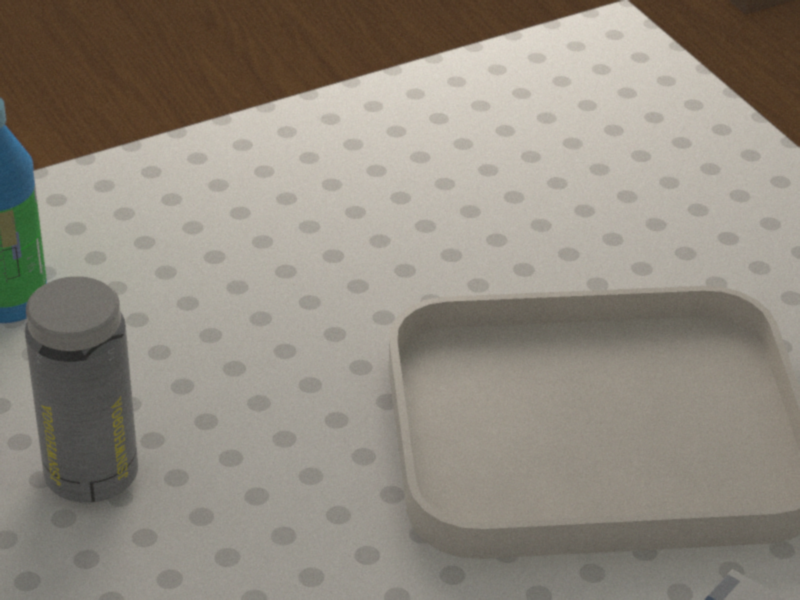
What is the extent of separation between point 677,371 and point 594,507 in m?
0.150

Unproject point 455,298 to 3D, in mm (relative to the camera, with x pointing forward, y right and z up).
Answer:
(1435, 40, 1)

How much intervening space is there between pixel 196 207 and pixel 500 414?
0.324m

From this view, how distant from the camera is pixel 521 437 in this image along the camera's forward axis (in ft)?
4.475

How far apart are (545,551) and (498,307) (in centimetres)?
22.2

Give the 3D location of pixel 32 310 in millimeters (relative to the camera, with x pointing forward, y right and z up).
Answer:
(1230, -226, -6)

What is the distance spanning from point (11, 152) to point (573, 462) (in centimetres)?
43.8

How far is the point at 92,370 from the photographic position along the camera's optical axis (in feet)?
4.046

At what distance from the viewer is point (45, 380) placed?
124.1cm

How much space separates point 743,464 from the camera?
1.349 meters

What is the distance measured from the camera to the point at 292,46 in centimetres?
289.9

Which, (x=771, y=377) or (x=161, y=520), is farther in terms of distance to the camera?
(x=771, y=377)

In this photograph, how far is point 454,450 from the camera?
135.3 centimetres

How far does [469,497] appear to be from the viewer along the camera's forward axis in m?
1.320

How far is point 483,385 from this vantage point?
4.602ft

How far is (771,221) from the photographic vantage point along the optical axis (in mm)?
1557

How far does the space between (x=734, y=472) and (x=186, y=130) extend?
21.81 inches

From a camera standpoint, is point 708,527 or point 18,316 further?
point 18,316

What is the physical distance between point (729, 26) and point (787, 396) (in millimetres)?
1665

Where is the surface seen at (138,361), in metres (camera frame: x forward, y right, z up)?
(1.419, -0.185, -0.044)

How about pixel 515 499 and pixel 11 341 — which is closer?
pixel 515 499
